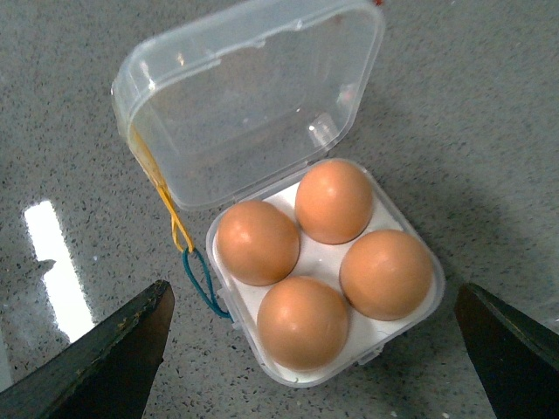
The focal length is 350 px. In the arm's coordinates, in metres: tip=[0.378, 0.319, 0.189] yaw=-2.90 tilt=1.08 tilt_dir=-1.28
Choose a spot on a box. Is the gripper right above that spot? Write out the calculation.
Box: pixel (307, 378)
Going straight down, the gripper lands at: (308, 331)
Offset right in the image ≈ -0.001 m
Offset up in the image ≈ -0.015 m
Image right, in the arm's axes = (cos(yaw), sin(yaw)) = (cos(-2.90), sin(-2.90)) = (-0.971, -0.239)
Image up, in the arm's axes = (-sin(yaw), cos(yaw)) = (0.239, -0.971)
Move = offset right × image right + offset up × image up = -0.001 × (-0.971, -0.239) + (-0.015) × (0.239, -0.971) = (-0.003, 0.015) m
New position = tip + move = (0.378, 0.319) + (-0.003, 0.015) = (0.375, 0.334) m
Distance to move = √((-0.003)² + 0.015²) = 0.015 m
Lined up (within 0.02 m)? 0.015 < 0.02, so yes
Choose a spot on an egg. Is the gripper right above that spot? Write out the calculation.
Egg: pixel (301, 322)
Going straight down, the gripper lands at: (308, 331)
Offset right in the image ≈ -0.002 m
Offset up in the image ≈ 0.004 m
Image right, in the arm's axes = (cos(yaw), sin(yaw)) = (cos(-2.90), sin(-2.90)) = (-0.971, -0.239)
Image up, in the arm's axes = (-sin(yaw), cos(yaw)) = (0.239, -0.971)
Move = offset right × image right + offset up × image up = -0.002 × (-0.971, -0.239) + 0.004 × (0.239, -0.971) = (0.003, -0.003) m
New position = tip + move = (0.378, 0.319) + (0.003, -0.003) = (0.381, 0.316) m
Distance to move = √(0.003² + (-0.003)²) = 0.004 m
Lined up (within 0.02 m)? 0.004 < 0.02, so yes
